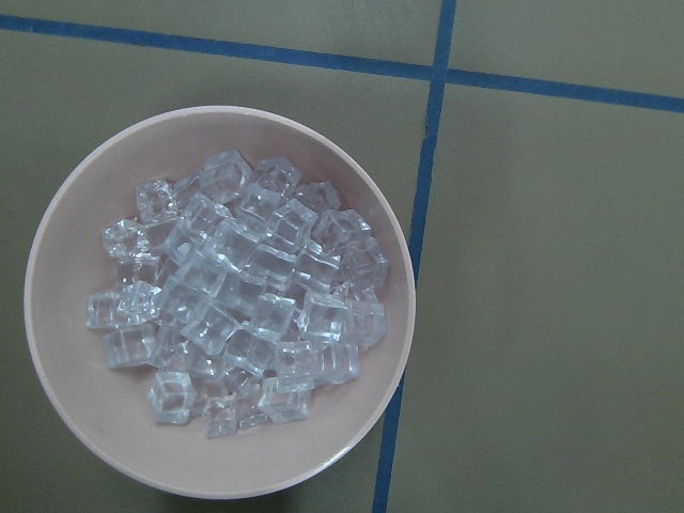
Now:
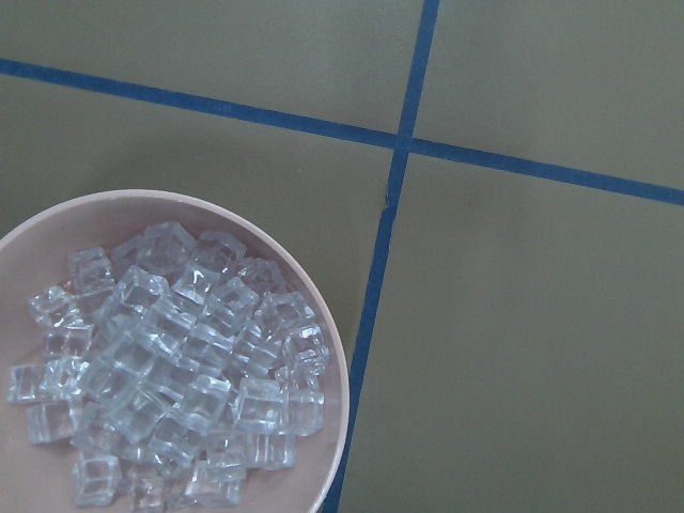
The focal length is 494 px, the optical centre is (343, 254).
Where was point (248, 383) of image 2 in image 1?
[313, 295]
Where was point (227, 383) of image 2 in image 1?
[291, 300]
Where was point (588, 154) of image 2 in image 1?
[617, 73]
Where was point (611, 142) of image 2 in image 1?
[639, 60]
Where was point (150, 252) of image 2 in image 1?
[211, 181]
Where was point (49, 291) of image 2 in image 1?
[119, 223]
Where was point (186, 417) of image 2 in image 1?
[255, 332]
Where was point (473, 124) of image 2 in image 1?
[505, 52]
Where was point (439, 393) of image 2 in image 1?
[488, 312]
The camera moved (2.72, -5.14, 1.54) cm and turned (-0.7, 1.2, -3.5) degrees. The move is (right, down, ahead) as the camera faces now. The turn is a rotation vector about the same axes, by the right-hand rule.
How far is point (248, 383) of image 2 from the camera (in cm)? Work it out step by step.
Match in image 1: (313, 295)
Lens distortion: small
With the camera's turn undone = (313, 295) rotated by (0.7, -1.2, 3.5) degrees = (300, 287)
Shift in y = 287 - 383 = -96 px
Pixels from centre = 287 - 254 = 33 px
Depth = (focal length * move down - pixels from centre * move ahead) / shift = (494 * (-5.14) - 33 * 1.54) / (-96) = (-2539.16 - 50.82) / (-96) = -2589.98 / (-96) = 27.0 cm
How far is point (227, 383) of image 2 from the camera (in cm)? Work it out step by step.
Match in image 1: (291, 300)
Lens distortion: small
With the camera's turn undone = (291, 300) rotated by (0.7, -1.2, 3.5) degrees = (278, 290)
Shift in y = 290 - 383 = -93 px
Pixels from centre = 290 - 254 = 36 px
Depth = (focal length * move down - pixels from centre * move ahead) / shift = (494 * (-5.14) - 36 * 1.54) / (-93) = (-2539.16 - 55.44) / (-93) = -2594.6 / (-93) = 27.9 cm
